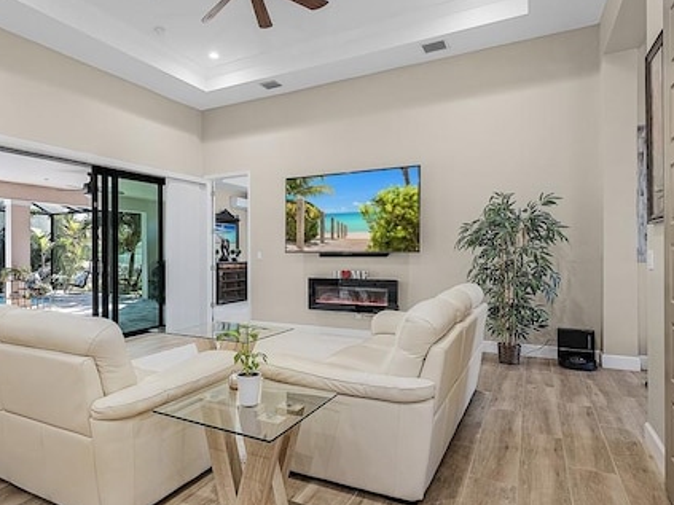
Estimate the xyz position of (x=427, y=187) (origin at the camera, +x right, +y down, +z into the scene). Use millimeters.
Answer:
(1070, -796, 5979)

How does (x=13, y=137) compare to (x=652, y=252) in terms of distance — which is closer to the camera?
(x=652, y=252)

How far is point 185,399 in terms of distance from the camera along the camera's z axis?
6.70 ft

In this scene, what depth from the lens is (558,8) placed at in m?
4.92

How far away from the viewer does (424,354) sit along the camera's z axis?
2.29 meters

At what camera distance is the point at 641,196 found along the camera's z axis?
15.9 feet

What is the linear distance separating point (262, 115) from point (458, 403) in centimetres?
535

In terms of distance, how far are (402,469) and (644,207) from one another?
12.6ft

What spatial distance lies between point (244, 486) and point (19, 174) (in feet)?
28.7

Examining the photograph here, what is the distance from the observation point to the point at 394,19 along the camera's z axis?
547cm

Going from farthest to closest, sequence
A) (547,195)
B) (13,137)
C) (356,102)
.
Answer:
1. (356,102)
2. (547,195)
3. (13,137)

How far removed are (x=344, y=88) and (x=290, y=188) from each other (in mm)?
1528

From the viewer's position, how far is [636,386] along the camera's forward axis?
171 inches

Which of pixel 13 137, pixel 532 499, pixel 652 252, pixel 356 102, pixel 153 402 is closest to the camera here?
pixel 153 402

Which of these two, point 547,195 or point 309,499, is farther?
point 547,195

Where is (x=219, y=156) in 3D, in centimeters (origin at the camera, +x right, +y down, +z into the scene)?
(-190, -151, 725)

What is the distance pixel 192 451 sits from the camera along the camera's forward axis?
87.9 inches

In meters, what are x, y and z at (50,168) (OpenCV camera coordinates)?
(-4.98, -1.47, 7.55)

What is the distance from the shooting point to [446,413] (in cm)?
253

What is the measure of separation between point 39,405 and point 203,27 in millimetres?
4710

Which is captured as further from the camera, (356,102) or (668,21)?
(356,102)

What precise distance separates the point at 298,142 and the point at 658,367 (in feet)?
16.6

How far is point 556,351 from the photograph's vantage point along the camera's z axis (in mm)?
5294
